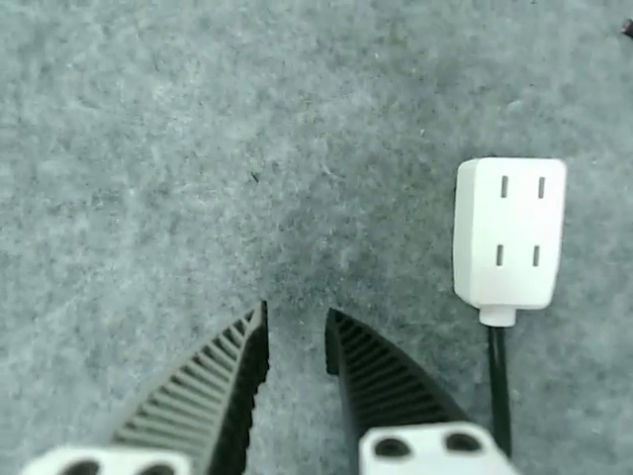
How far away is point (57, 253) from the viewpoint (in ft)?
0.47

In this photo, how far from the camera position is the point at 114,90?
0.15m

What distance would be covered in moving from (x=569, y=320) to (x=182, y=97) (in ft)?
0.48

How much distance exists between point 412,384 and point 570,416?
90 mm

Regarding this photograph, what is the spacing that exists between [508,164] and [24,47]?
15.7 cm

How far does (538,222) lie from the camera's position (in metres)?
0.13

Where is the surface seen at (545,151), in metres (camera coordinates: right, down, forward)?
(0.082, -0.028, 0.154)

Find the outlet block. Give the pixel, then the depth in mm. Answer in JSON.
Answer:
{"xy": [510, 233], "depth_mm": 132}

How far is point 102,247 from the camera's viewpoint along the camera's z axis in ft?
0.47

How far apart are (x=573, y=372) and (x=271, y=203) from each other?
0.374 ft

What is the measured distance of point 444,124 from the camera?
153mm

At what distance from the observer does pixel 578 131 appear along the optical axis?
156 millimetres

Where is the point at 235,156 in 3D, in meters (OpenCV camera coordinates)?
(-0.023, -0.025, 0.148)

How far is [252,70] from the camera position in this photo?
0.494 feet

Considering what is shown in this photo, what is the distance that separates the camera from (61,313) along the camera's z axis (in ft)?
0.46
